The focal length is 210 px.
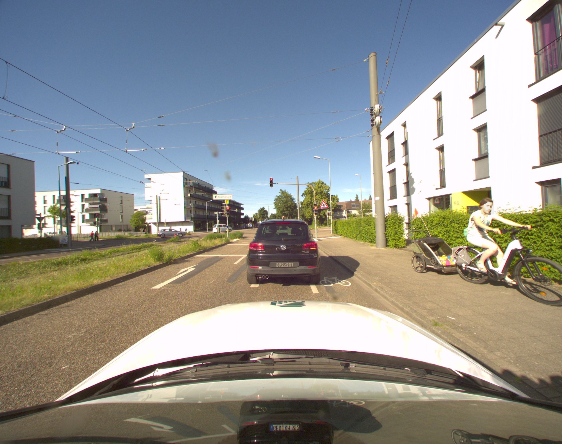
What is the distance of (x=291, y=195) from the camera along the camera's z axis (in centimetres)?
6797

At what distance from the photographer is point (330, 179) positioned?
2381 centimetres

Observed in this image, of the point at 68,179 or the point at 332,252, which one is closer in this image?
the point at 332,252

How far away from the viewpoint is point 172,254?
29.0 ft

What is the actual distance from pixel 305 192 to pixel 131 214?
59277mm

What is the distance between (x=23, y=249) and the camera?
17805 millimetres

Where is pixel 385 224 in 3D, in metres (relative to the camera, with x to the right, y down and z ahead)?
(5.16, 0.18, 10.79)

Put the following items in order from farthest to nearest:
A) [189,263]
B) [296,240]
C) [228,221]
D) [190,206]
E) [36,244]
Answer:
[228,221]
[190,206]
[36,244]
[189,263]
[296,240]

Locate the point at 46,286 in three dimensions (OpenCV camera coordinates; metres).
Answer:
(-6.28, 1.69, 5.53)

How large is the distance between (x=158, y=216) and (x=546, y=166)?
6583 cm

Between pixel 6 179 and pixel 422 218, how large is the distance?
34.1m

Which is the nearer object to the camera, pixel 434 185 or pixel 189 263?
pixel 189 263

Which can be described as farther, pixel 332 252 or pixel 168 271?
pixel 332 252

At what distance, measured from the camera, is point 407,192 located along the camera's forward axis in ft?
49.1

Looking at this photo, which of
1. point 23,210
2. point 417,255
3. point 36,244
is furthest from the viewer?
point 23,210

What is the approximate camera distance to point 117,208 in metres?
64.6

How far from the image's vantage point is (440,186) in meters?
11.9

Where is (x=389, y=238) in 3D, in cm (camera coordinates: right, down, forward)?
(533, 91, 1073)

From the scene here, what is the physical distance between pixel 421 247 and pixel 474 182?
6.82 m

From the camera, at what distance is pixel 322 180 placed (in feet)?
169

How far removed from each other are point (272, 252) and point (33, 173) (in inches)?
1253

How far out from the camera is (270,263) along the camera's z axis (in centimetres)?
471

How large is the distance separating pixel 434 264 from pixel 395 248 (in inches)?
197
